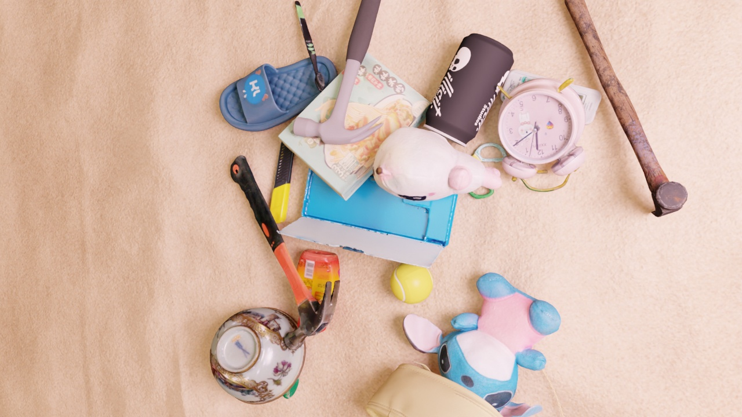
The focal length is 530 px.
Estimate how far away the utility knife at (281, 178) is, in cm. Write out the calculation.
Edge pixels: (285, 145), (277, 223)
Real size across the line of sight ≈ 13.3 cm
Size in pixels = sqrt((285 - 277)^2 + (223 - 145)^2) = 78 px
Depth = focal length * real size / size in pixels = 530 * 13.3 / 78 = 90.4 cm
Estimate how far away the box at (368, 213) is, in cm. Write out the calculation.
Edge pixels: (302, 203), (450, 235)
Real size across the line of sight ≈ 23.0 cm
Size in pixels = sqrt((450 - 302)^2 + (235 - 203)^2) = 151 px
Depth = focal length * real size / size in pixels = 530 * 23.0 / 151 = 80.7 cm
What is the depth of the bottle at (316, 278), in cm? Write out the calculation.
Edge pixels: (318, 249), (318, 301)
Real size across the line of sight ≈ 8.5 cm
Size in pixels = 301 - 249 = 52 px
Depth = focal length * real size / size in pixels = 530 * 8.5 / 52 = 86.6 cm
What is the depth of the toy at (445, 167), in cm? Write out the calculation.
Edge pixels: (376, 154), (501, 185)
Real size across the line of sight ≈ 18.1 cm
Size in pixels = sqrt((501 - 376)^2 + (185 - 154)^2) = 129 px
Depth = focal length * real size / size in pixels = 530 * 18.1 / 129 = 74.4 cm
